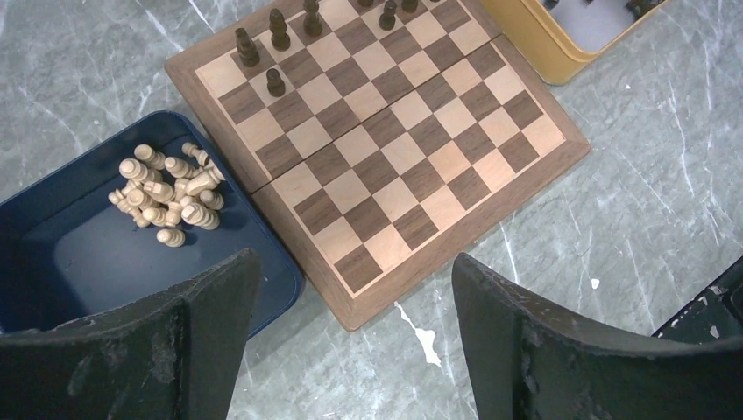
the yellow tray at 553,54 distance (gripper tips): 0.329 m
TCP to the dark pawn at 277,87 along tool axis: 0.208 m
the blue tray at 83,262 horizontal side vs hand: Left
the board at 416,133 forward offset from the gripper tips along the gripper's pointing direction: 0.193 m
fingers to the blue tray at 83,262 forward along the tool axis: 0.086 m
